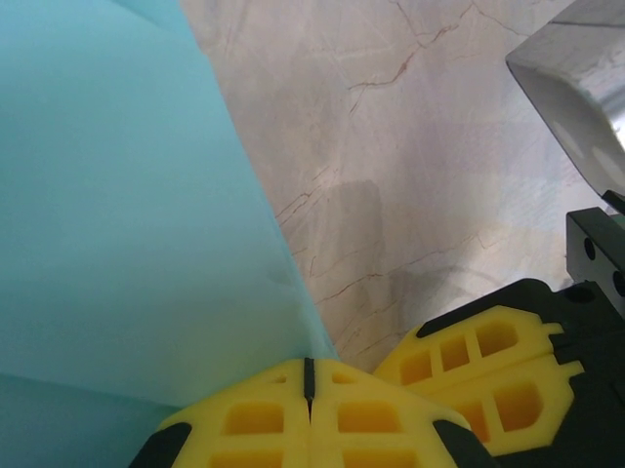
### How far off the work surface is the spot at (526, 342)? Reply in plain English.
It's 41 mm up.

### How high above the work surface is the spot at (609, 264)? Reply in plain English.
It's 50 mm up.

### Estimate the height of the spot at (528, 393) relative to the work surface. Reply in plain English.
Its height is 45 mm.

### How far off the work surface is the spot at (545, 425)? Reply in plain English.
Its height is 50 mm.

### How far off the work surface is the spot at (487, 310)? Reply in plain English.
It's 28 mm up.

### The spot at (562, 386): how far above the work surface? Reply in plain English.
Its height is 50 mm.

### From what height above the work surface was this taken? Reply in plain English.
The camera is at 59 mm.

